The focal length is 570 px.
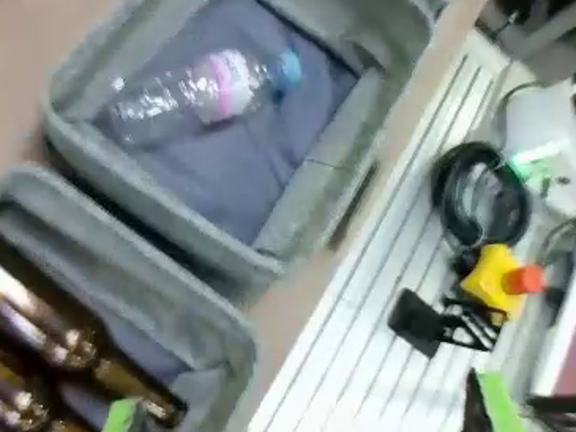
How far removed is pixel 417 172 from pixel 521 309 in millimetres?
254

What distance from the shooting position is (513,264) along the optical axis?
2.309ft

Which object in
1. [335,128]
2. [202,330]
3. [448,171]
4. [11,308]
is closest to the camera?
[11,308]

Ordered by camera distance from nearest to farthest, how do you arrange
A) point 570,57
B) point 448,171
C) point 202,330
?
1. point 202,330
2. point 448,171
3. point 570,57

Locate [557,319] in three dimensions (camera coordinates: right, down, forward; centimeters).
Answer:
(39.0, 14.5, 75.5)

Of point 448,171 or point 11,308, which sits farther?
point 448,171

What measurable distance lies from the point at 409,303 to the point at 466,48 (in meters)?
0.44

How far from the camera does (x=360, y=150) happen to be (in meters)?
0.47

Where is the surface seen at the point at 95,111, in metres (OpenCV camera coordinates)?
(-0.154, -0.086, 0.439)

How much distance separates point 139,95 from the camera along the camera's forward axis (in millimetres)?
463

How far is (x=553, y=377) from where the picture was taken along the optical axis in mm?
701

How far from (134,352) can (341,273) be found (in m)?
0.31

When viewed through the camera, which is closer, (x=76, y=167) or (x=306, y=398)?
(x=76, y=167)

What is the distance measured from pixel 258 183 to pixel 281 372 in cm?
23.0

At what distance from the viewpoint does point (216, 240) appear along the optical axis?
0.36m

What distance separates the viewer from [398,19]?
506 millimetres

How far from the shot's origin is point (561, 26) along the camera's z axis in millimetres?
1770

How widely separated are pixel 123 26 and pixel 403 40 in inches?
10.14

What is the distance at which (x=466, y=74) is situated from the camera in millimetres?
848

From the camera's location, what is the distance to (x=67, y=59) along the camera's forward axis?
1.190ft

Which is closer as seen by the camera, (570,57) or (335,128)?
(335,128)

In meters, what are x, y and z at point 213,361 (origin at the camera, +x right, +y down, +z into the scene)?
(-0.057, 0.111, 0.424)

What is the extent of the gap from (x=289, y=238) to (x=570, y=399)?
0.37m
